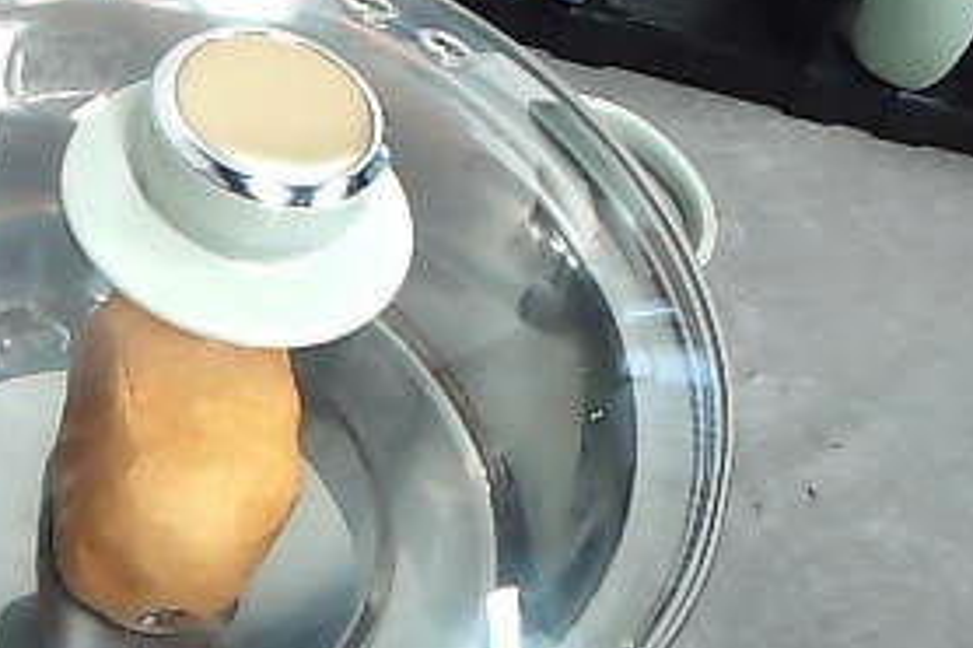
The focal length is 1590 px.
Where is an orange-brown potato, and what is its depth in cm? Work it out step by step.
Pixel: (176, 467)
Opposite edges: (58, 448), (295, 497)
Span in the image = √((295 − 58)² + (497 − 448)²) = 242 px
Real span ≈ 5.6 cm
Depth = focal length × real span ÷ span in the image = 1590 × 5.6 ÷ 242 = 36.8 cm
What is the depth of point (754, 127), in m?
0.673
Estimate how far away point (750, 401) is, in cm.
57.1
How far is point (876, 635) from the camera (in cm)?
52.3
